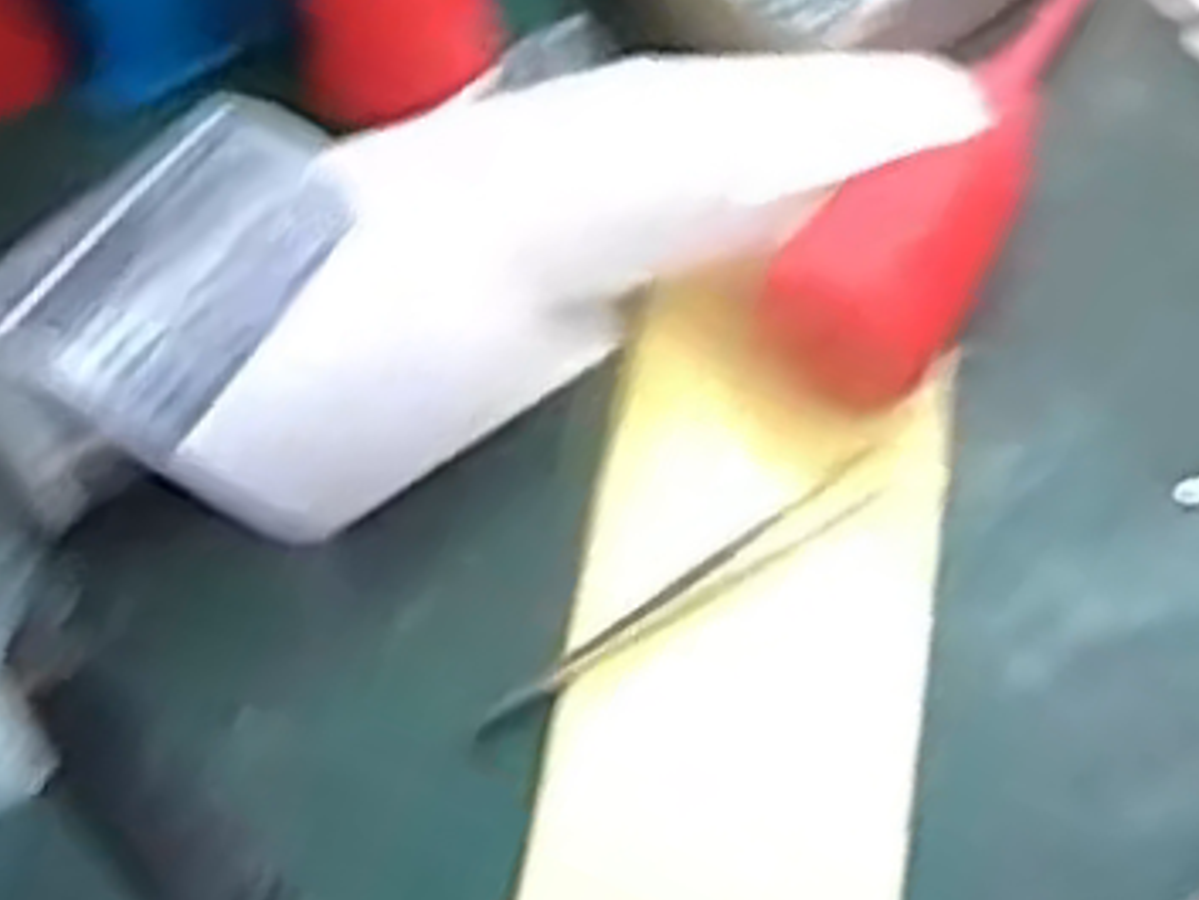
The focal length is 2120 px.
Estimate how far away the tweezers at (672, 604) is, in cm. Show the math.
Edges: (474, 738), (883, 461)
Real span across the view ≈ 12.4 cm
Apparent span = sqrt((883 - 474)^2 + (738 - 461)^2) = 494 px
Distance = focal length * real span / apparent span = 2120 * 12.4 / 494 = 53.2 cm
